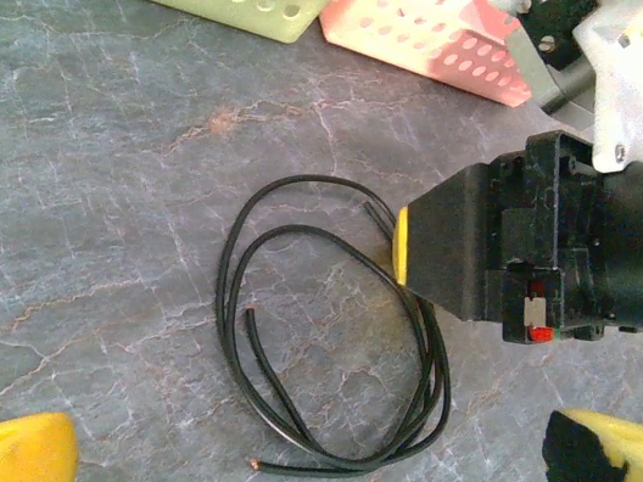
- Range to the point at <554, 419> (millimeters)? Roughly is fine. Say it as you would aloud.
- ninety-one millimetres
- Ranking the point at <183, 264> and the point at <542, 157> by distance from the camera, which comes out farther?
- the point at <183, 264>
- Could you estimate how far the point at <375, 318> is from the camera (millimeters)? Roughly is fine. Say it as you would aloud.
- two hundred twenty millimetres
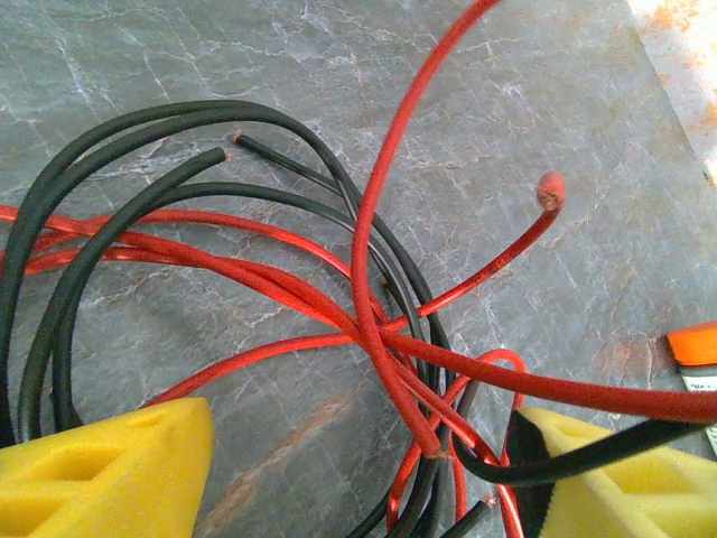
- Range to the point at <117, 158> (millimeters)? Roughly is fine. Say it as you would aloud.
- one hundred eight millimetres
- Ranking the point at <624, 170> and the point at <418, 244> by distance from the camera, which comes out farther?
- the point at <624, 170>
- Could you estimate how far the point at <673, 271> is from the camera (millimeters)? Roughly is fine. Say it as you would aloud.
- three hundred twenty-four millimetres
